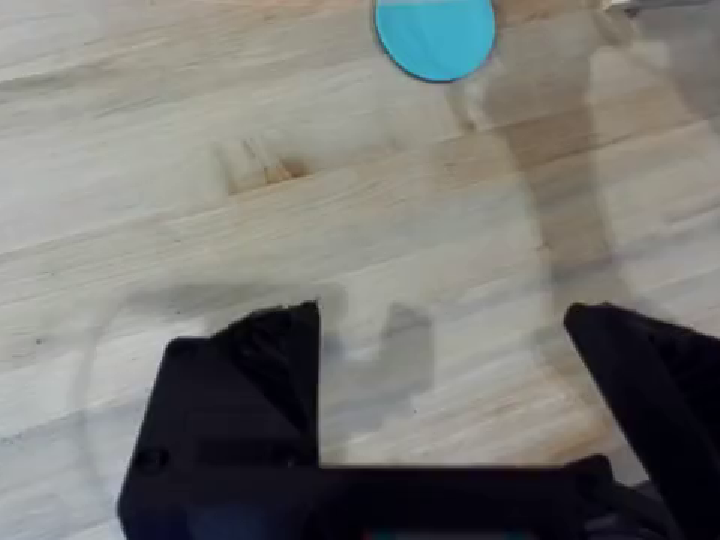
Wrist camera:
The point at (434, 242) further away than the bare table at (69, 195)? yes
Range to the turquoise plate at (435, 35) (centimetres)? 51.6 centimetres
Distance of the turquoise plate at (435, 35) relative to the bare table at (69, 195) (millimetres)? 355 millimetres
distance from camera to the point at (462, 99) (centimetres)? 52.2 centimetres
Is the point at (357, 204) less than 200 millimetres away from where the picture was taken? no
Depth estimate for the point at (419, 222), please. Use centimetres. 50.1 centimetres
